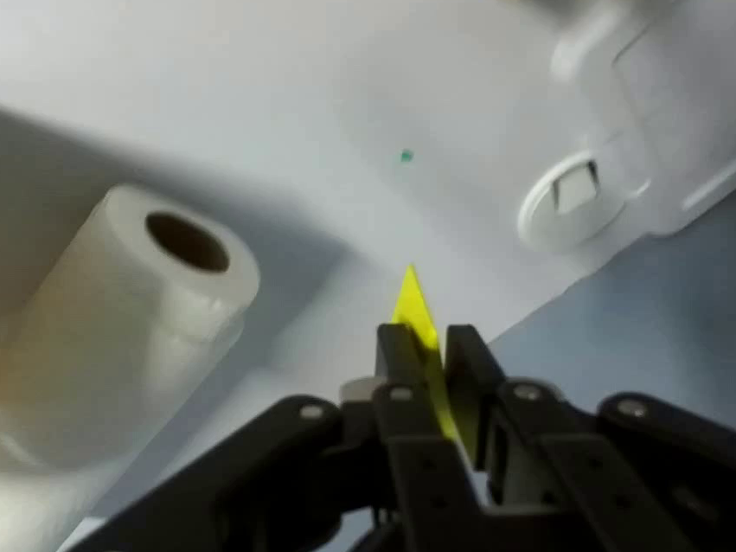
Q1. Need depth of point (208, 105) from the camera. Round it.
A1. 29 cm

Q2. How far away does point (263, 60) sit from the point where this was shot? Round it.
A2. 28 cm

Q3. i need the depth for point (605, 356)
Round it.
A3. 46 cm

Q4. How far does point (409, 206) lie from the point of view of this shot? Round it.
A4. 38 cm

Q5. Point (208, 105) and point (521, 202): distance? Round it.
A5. 21 cm

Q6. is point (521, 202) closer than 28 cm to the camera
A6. No

